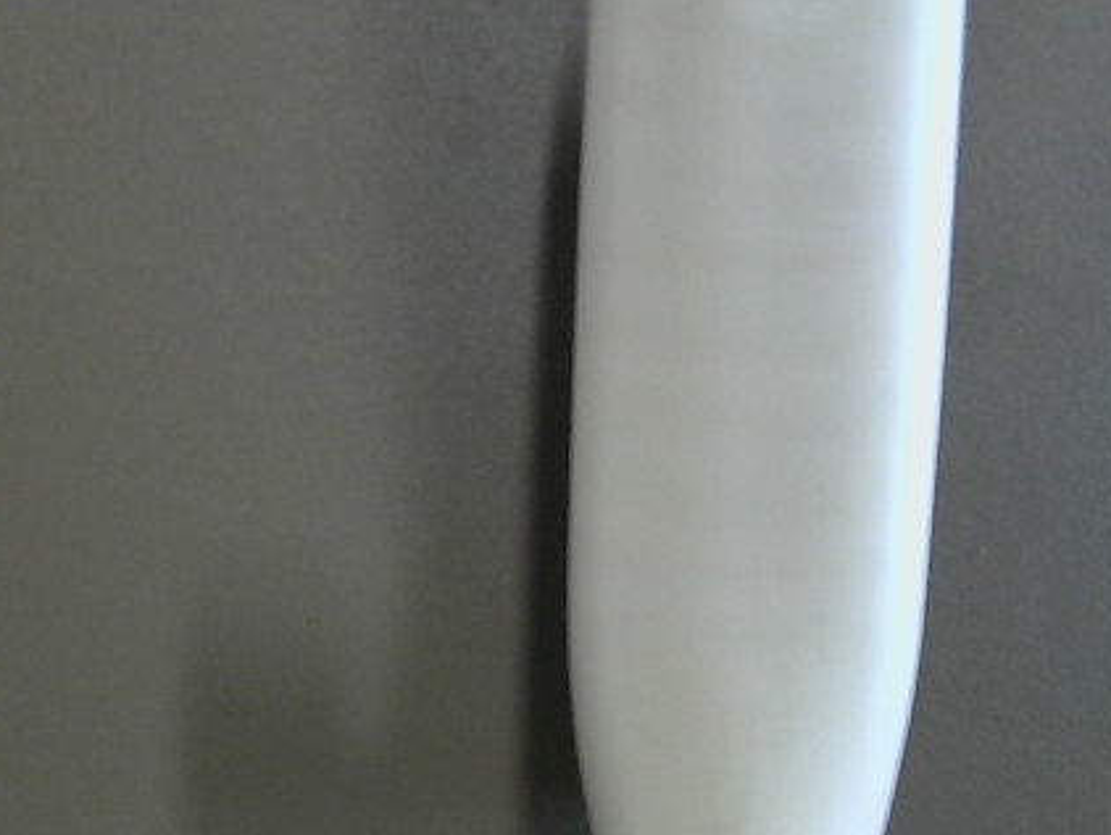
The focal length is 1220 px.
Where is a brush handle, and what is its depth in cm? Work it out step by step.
Location: (770, 90)
Endpoints: (573, 572), (923, 592)
Apparent size = √((923 - 573)² + (592 - 572)²) = 351 px
Real size ≈ 4.4 cm
Distance = focal length · real size / apparent size = 1220 · 4.4 / 351 = 15.3 cm
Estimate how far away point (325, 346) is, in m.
0.184
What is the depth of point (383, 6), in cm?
18.1
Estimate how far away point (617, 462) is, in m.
0.150
